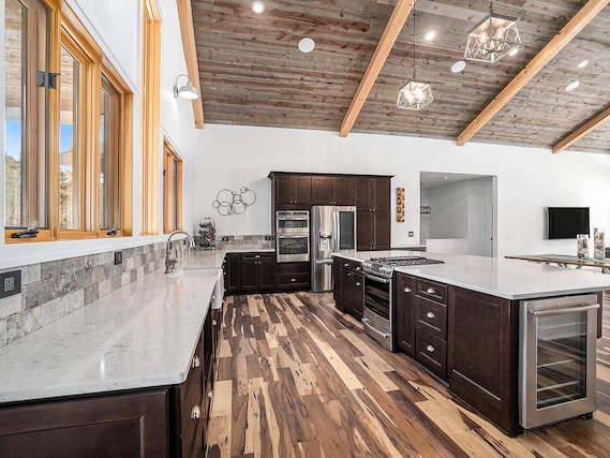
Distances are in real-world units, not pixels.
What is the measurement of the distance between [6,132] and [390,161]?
689 centimetres

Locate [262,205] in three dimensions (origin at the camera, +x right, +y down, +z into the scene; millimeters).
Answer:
(-834, -464, 6711)

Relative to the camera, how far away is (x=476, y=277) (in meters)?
2.44

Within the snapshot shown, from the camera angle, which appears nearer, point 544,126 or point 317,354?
point 317,354

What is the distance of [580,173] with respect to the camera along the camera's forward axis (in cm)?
866

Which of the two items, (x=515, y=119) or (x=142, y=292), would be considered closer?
(x=142, y=292)

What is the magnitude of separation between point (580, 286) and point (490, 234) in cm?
700

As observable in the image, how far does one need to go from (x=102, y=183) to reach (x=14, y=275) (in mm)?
1220

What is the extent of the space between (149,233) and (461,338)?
2.65m

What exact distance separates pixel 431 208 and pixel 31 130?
36.0ft

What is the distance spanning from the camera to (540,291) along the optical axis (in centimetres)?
190

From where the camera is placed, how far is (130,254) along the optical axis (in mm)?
2369

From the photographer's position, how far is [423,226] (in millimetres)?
11206

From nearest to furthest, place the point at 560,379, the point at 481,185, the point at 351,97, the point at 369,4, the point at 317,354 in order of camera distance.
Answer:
the point at 560,379 → the point at 317,354 → the point at 369,4 → the point at 351,97 → the point at 481,185

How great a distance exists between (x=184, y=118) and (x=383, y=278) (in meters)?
3.58

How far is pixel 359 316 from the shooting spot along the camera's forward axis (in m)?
4.14

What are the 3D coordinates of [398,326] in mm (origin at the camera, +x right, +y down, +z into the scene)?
(884, 921, 3174)

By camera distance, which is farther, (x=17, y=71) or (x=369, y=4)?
(x=369, y=4)

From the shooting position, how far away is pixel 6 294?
1.09 meters

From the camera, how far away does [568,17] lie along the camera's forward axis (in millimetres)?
4891

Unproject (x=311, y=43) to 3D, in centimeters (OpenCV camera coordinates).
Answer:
(10, -274, 501)

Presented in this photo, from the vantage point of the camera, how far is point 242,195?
6.64 metres

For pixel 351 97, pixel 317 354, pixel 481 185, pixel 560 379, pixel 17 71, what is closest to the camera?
pixel 17 71
